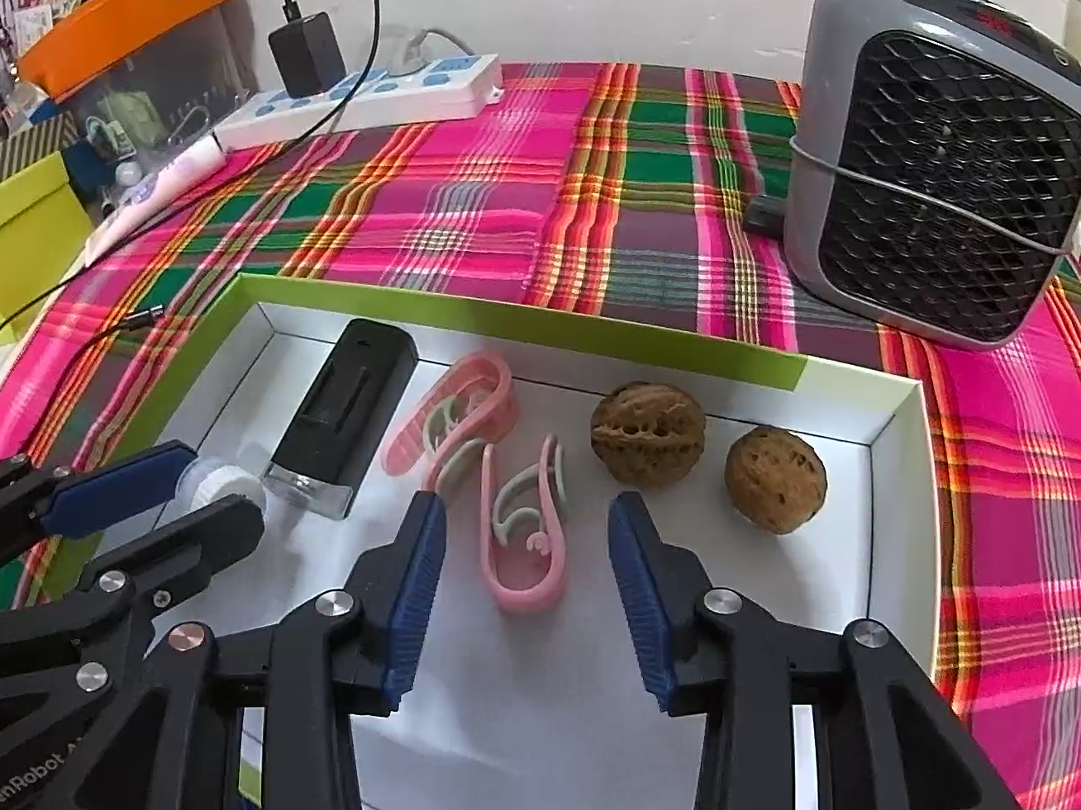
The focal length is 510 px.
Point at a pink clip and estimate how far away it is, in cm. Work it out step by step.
Pixel: (523, 579)
Opposite edges: (481, 523), (560, 523)
Size in the image = 560 - 481 = 79 px
Real size ≈ 2.0 cm
Distance from the camera = focal length · real size / size in the image = 510 · 2.0 / 79 = 12.9 cm
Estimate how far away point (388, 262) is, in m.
0.221
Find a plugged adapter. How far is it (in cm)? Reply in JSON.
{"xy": [307, 53], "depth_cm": 30.6}
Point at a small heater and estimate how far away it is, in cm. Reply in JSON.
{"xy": [904, 146], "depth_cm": 10.9}
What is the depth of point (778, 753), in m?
0.045
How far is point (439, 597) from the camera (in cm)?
12.9
